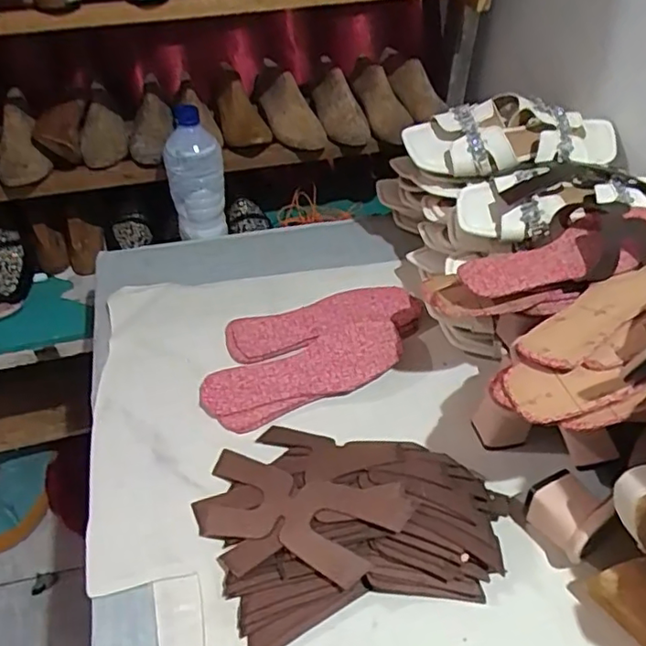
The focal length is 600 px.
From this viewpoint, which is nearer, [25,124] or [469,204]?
[469,204]

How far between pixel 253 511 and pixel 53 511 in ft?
3.478

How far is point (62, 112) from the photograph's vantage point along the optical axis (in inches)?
43.49

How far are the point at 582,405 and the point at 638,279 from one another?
0.607 ft

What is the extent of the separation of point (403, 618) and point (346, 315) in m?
0.368

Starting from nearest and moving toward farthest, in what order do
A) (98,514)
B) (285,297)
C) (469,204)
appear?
(98,514), (469,204), (285,297)

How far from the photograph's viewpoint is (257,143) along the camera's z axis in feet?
3.249

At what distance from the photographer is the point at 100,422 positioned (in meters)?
0.674

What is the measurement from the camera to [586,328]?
543mm

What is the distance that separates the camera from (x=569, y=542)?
0.530 metres

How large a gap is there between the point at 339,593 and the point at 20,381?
115.1 centimetres

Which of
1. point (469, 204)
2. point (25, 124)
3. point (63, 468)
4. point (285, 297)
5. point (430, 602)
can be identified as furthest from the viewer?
point (63, 468)

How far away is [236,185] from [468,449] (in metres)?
0.676

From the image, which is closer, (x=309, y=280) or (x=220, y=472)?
(x=220, y=472)

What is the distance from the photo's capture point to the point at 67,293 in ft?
3.462

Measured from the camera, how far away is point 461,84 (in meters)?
1.139

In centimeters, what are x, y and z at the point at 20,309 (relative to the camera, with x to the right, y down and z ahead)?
(-51.2, -2.2, 102.4)

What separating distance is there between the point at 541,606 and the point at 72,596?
113.7 centimetres

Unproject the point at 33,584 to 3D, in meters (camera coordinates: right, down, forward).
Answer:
(-0.640, 0.577, 1.336)

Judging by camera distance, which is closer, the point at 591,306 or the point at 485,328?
the point at 591,306

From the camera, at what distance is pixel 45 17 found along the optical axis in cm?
79.9

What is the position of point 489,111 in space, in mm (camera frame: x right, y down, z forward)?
(211, -267, 763)

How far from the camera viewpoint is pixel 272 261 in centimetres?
88.0
